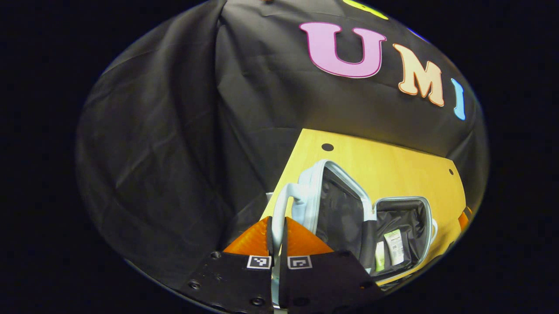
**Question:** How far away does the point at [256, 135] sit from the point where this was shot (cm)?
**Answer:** 77.2 centimetres

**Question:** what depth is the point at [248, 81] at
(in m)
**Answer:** 0.543 metres

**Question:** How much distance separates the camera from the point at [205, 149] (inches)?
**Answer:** 22.0 inches

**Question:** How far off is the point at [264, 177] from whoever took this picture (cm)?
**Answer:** 101.8 centimetres

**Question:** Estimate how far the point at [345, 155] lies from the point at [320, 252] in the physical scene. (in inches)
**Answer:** 21.6 inches

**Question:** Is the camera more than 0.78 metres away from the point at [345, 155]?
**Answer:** no

